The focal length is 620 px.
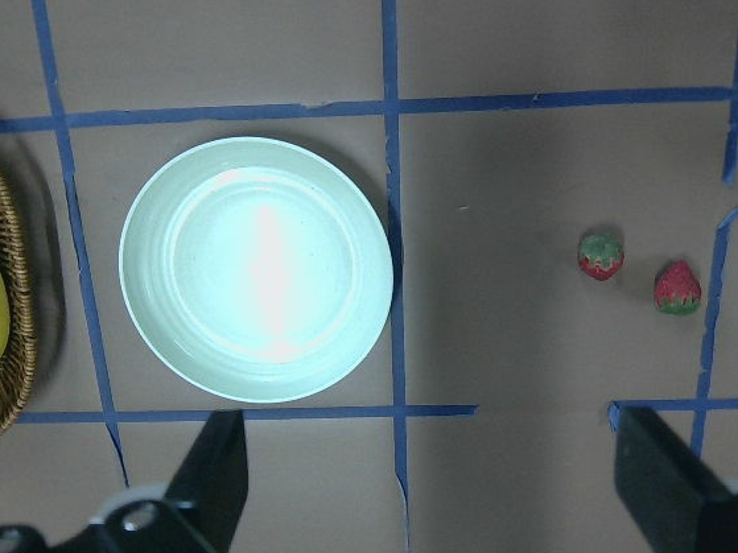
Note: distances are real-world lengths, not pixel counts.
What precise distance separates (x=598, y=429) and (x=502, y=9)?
32.8cm

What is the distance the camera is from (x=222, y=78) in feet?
1.422

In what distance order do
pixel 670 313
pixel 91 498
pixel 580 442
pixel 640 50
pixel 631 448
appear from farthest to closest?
1. pixel 91 498
2. pixel 580 442
3. pixel 670 313
4. pixel 640 50
5. pixel 631 448

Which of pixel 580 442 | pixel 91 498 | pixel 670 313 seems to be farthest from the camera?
pixel 91 498

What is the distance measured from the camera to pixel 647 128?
426mm

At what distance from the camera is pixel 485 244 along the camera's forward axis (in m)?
0.456

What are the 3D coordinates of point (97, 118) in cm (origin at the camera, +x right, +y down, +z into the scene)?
(-19.4, -11.3, 44.6)

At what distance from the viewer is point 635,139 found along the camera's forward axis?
0.428 m

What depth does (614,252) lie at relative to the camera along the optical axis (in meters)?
0.425

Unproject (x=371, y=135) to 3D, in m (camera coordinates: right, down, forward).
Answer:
(0.002, -0.100, 0.438)

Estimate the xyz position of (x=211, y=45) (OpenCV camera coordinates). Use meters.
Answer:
(-0.108, -0.159, 0.427)

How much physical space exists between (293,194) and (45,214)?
0.190 meters

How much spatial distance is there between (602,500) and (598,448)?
0.051 metres

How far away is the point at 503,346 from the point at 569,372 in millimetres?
57

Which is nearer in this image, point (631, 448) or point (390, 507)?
point (631, 448)

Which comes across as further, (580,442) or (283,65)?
(580,442)

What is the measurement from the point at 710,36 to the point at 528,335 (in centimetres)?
24.2

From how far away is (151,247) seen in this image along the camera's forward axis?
0.459 m

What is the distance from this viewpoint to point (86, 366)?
50.3cm

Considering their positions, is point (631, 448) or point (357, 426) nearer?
point (631, 448)

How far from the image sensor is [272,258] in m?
0.463

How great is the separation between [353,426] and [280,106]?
0.844 feet

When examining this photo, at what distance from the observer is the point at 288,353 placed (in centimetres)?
48.1
